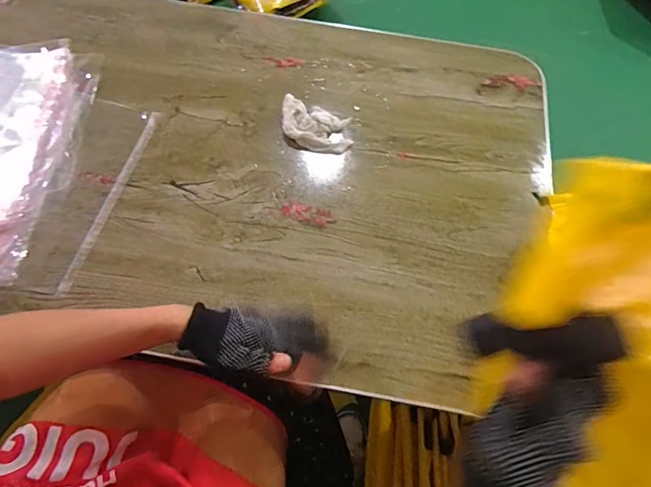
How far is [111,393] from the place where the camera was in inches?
20.40

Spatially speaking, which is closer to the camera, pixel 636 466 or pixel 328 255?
pixel 636 466

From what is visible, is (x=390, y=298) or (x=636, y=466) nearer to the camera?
(x=636, y=466)

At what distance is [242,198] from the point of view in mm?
597

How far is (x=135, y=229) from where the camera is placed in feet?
1.881

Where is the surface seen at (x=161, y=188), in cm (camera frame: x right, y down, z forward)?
(-22.7, -7.6, 60.0)

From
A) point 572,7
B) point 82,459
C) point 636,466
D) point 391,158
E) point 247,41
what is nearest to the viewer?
point 636,466

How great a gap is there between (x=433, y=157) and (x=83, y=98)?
534 mm

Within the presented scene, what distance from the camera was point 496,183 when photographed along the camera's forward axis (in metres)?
0.619

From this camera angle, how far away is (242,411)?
0.525 meters

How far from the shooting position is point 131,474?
0.495m

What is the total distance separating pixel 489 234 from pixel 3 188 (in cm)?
65.6

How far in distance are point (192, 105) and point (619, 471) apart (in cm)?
67.7

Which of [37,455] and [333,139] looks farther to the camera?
[333,139]

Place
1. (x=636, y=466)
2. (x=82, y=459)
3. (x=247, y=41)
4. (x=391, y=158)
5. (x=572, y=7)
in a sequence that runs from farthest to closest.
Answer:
(x=572, y=7) > (x=247, y=41) > (x=391, y=158) > (x=82, y=459) > (x=636, y=466)

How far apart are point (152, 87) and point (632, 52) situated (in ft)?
5.147

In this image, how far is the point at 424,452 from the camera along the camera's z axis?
29.02 inches

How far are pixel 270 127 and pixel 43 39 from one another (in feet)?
1.380

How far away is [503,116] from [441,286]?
30.8 centimetres

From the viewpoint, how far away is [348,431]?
0.853 metres

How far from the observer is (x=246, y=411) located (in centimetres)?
52.6

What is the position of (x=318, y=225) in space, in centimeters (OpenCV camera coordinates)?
(-0.9, -2.5, 58.4)

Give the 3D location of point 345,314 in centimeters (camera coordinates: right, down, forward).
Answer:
(2.4, 8.7, 52.9)
